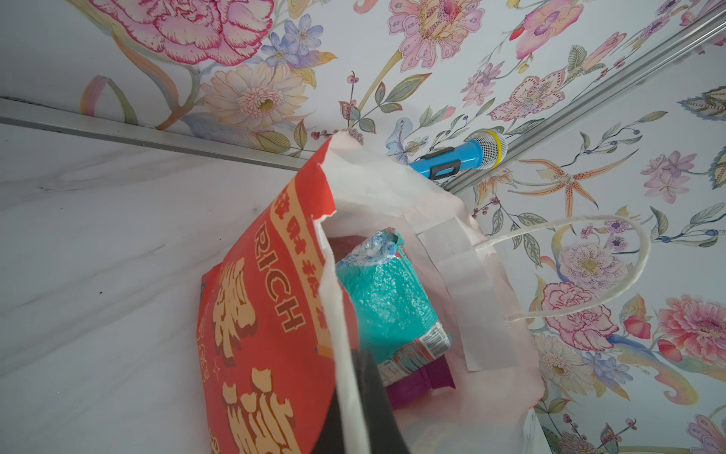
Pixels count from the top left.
**Question:** At what distance from the camera does the teal packet seen at column 386, row 303 appear (centimeters)? Just the number.
**Answer:** 17.4

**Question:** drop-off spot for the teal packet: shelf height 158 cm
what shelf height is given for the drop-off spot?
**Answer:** the shelf height given is 158 cm.

**Question:** How far is the teal packet seen at column 386, row 303 away from the spot at column 283, row 133 (centimeters)? Just the number.
**Answer:** 36.3

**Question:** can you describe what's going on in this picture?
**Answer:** an open red and white paper bag with gold lettering stands on a pale marbled surface, with a shiny teal packet and something purple inside it. a blue and yellow toy-like microphone is behind the bag, and the background is covered in a colourful floral pattern. dark gripper parts show at the bottom of the view.

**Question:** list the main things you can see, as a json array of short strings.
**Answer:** ["red and white paper bag", "teal packet", "purple item", "blue and yellow microphone", "white bag handle"]

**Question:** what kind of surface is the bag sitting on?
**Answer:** it's on a white surface with faint grey marble-like veins.

**Question:** Depth reading at the spot at column 173, row 421 (centimeters)? Just the number.
**Answer:** 23.7

